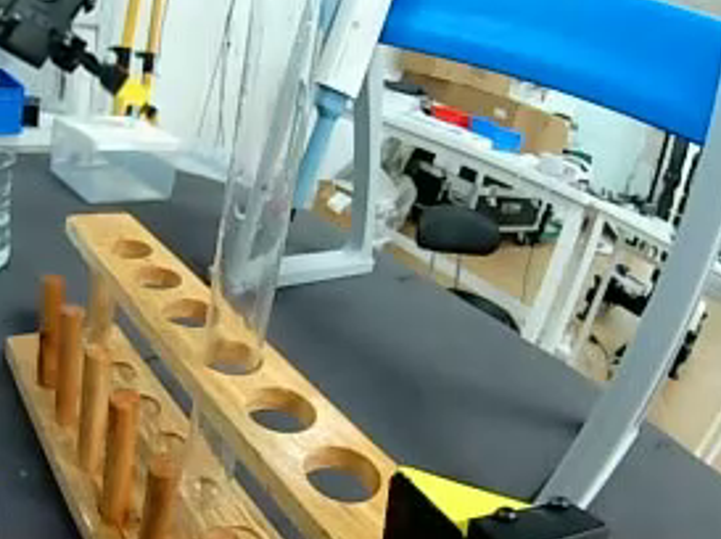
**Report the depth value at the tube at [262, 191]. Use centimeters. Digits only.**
15.7

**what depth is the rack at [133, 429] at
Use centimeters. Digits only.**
16.5

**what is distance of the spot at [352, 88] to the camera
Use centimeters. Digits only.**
34.1

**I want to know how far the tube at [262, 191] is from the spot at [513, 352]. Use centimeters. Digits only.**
34.9

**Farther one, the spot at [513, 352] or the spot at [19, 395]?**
spot at [513, 352]

